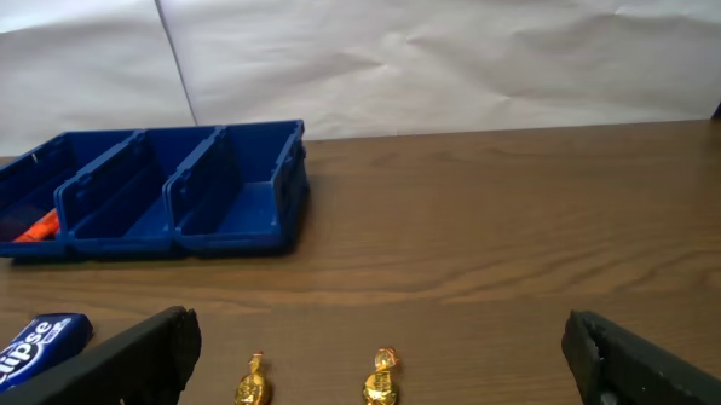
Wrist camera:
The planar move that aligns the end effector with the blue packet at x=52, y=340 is 239 mm to the left and 153 mm down.
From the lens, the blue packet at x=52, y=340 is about 280 mm away.
